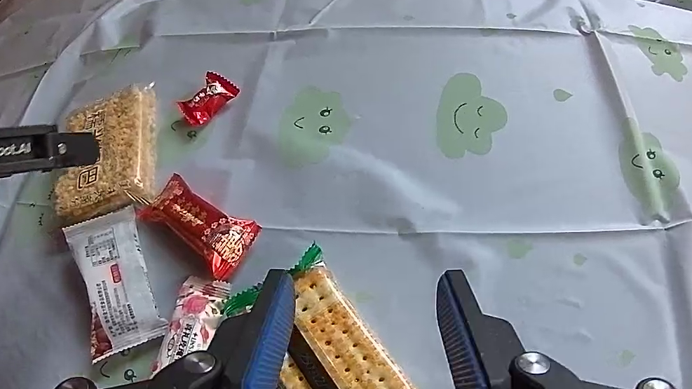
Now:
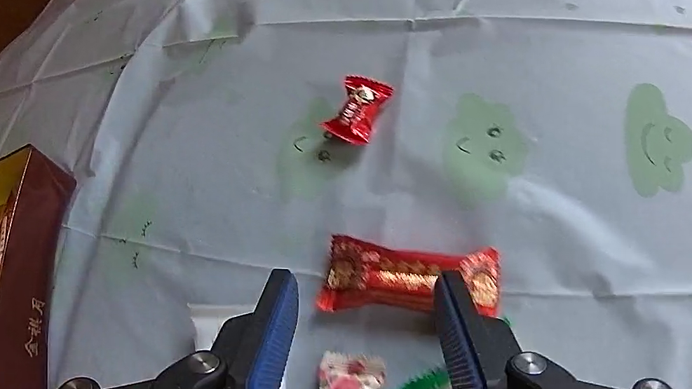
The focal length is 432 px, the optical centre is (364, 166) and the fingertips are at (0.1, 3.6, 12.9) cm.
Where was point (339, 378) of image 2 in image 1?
[193, 295]
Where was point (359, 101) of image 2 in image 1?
[208, 92]
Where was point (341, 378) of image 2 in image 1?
[195, 294]
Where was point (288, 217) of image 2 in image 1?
[157, 177]
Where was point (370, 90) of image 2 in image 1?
[220, 85]
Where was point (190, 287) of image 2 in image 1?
[79, 236]
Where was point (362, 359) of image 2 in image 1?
[215, 285]
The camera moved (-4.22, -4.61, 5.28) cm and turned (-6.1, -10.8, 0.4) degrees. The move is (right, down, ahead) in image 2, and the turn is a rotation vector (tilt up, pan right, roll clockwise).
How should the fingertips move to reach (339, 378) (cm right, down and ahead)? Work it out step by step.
Match in image 1: (193, 295)
Lens distortion: large, but it mostly cancels out here
Corrected for the turn = (193, 295) rotated by (6.1, 10.8, -0.4) degrees = (285, 242)
Parallax in y = 242 - 378 = -136 px
Pixels from centre = 242 - 166 = 76 px
Depth = (focal length * move down - pixels from centre * move ahead) / parallax = (432 * (-4.61) - 76 * 5.28) / (-136) = (-1991.52 - 401.28) / (-136) = -2392.8 / (-136) = 17.6 cm
Right of the camera: about -1.1 cm
Down from the camera: about 9.5 cm
From the fingertips = (right, down, depth) - fingertips = (-1.1, 9.5, 17.6) - (0.1, 3.6, 12.9) = (-1.2, 5.9, 4.7) cm
Between the fingers? no
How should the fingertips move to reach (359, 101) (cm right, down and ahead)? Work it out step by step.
Match in image 1: (208, 92)
Lens distortion: too large to triangulate
Depth: about 23.7 cm
Right of the camera = (x - centre x) * depth / focal length = (359 - 364) * 23.7 / 432 = -0.3 cm
Down from the camera = (y - centre y) * depth / focal length = (101 - 166) * 23.7 / 432 = -3.6 cm
From the fingertips = (right, down, depth) - fingertips = (-0.3, -3.6, 23.7) - (0.1, 3.6, 12.9) = (-0.4, -7.2, 10.8) cm
Between the fingers? no
